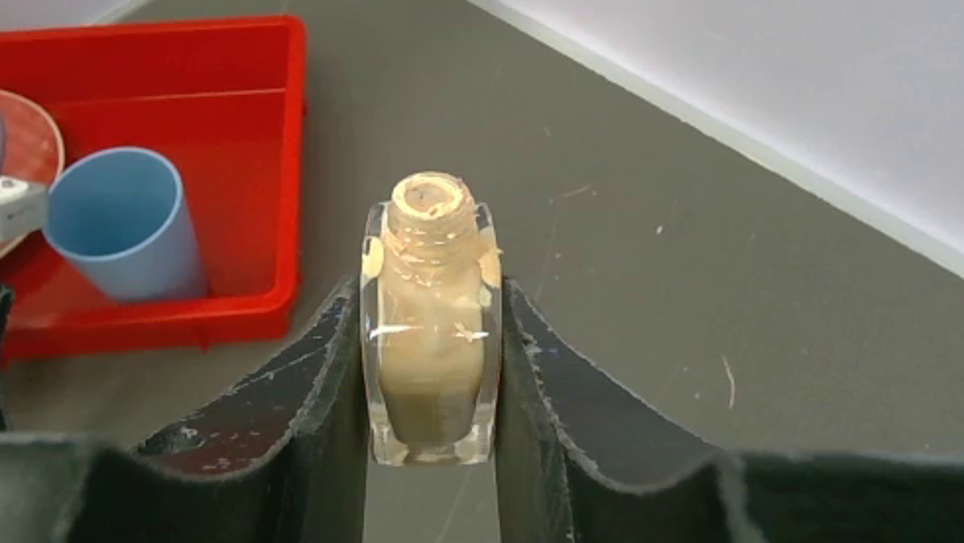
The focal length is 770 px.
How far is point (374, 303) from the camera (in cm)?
11.3
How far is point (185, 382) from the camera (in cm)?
55.4
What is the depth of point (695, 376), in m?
0.562
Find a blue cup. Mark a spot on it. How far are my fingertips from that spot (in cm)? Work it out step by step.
Where the fingertips would meet: pixel (436, 292), depth ≈ 14.9 cm
Blue cup: pixel (124, 225), depth ≈ 54.3 cm
Ahead = object depth − fingertip depth = 54.3 − 14.9 = 39.4 cm
Right of the fingertips ≈ -23.1 cm
Down from the fingertips ≈ 0.6 cm
Distance = √(ahead² + right² + down²) = √(39.4² + (-23.1)² + 0.6²) = 45.7 cm
